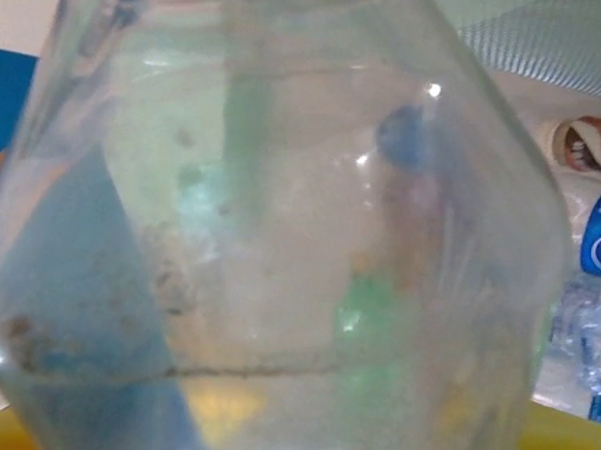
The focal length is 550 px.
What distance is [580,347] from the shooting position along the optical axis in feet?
1.10

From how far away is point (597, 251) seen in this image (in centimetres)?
32.3

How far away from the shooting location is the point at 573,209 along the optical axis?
1.106ft

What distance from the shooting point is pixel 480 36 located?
0.22 m

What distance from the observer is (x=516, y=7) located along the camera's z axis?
0.19m

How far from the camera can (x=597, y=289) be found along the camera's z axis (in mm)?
334

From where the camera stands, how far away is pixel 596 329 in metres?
0.33

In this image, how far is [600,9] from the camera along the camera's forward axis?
0.20m

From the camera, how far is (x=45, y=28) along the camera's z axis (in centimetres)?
71.7
